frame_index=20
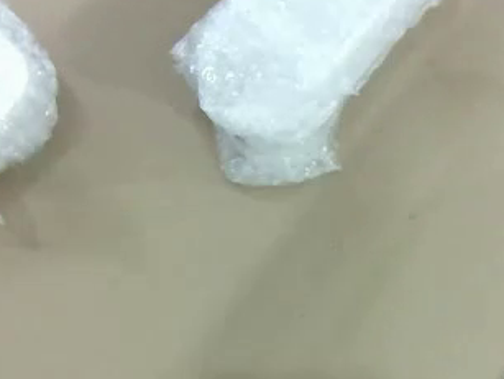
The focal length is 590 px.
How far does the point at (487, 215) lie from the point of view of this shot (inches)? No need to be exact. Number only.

11

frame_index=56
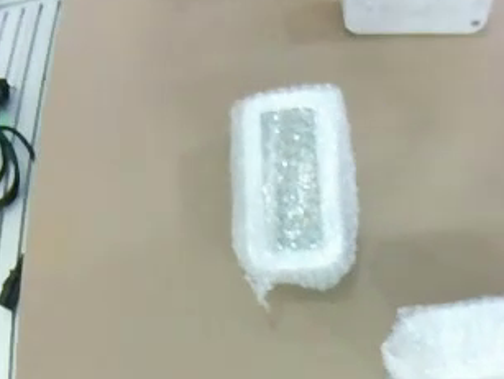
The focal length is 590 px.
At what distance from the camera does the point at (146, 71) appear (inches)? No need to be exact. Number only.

23

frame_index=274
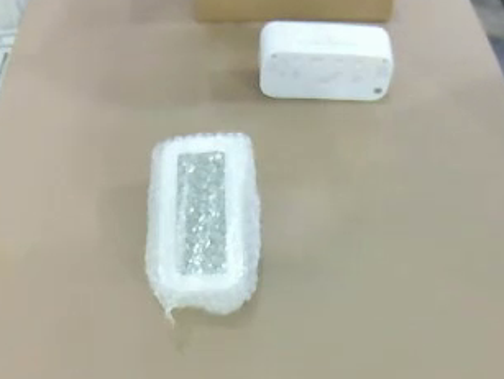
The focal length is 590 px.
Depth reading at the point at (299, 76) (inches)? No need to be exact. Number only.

24

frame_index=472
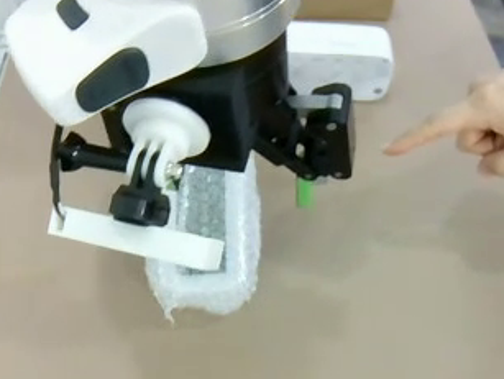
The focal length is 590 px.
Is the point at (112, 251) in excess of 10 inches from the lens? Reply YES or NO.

YES

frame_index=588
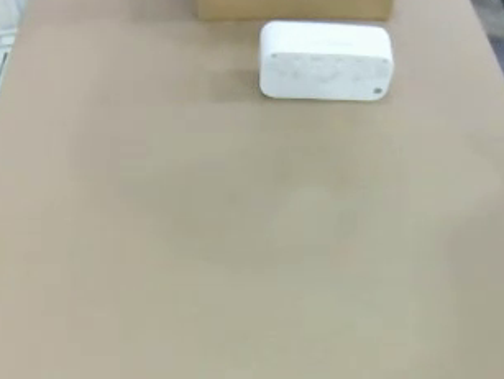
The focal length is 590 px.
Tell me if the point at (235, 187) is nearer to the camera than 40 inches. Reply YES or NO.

YES

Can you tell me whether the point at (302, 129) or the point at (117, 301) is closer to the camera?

point at (117, 301)

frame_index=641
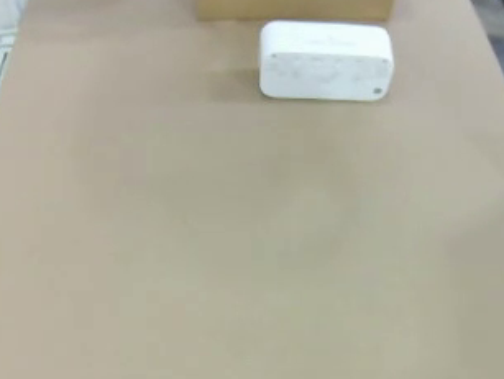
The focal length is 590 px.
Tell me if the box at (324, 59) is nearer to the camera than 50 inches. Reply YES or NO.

YES

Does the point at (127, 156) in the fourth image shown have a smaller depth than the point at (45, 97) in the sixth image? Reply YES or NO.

YES

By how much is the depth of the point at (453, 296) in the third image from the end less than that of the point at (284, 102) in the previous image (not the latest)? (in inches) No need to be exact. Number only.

5

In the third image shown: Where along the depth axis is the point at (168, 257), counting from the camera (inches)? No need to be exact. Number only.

18

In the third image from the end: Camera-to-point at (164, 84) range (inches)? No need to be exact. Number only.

10

